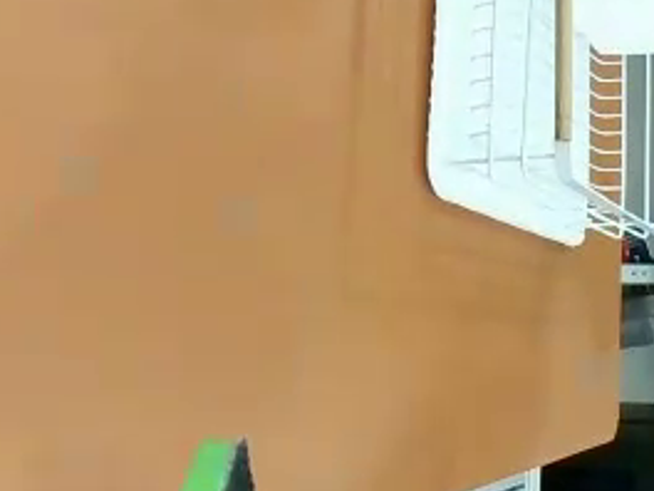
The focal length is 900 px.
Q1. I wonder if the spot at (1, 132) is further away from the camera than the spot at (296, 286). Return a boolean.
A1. False

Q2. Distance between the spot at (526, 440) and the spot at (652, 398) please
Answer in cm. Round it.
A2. 130 centimeters

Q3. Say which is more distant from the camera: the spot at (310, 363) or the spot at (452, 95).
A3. The spot at (452, 95)

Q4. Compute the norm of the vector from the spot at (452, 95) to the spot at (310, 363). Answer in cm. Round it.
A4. 30 centimeters

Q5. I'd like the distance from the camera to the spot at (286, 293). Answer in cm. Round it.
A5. 60 centimeters

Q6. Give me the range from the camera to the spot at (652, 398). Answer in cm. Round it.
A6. 207 centimeters

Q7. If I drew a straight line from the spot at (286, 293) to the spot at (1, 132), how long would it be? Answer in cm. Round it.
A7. 24 centimeters

